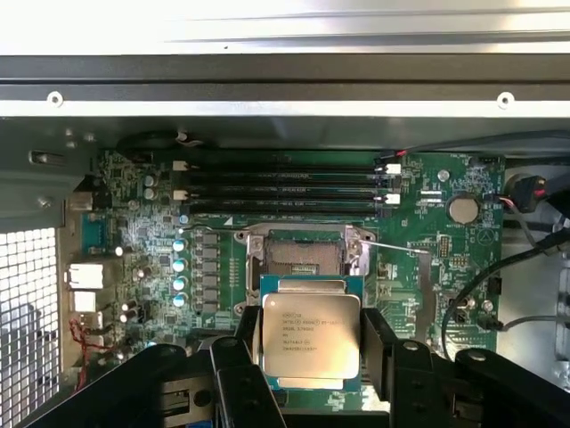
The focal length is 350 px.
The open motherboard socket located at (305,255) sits 10 in from the camera.
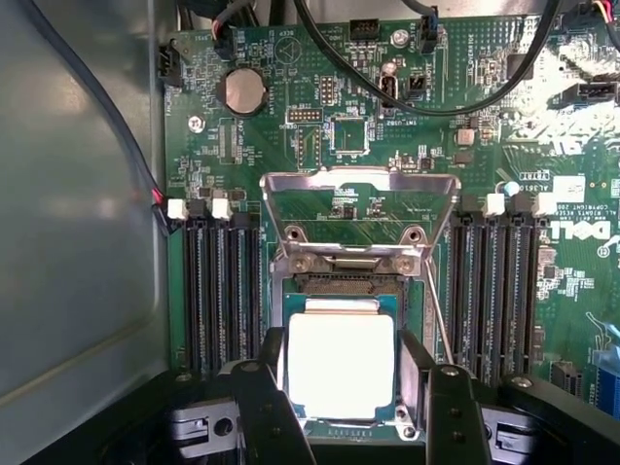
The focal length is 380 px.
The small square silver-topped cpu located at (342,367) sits 6 in from the camera.
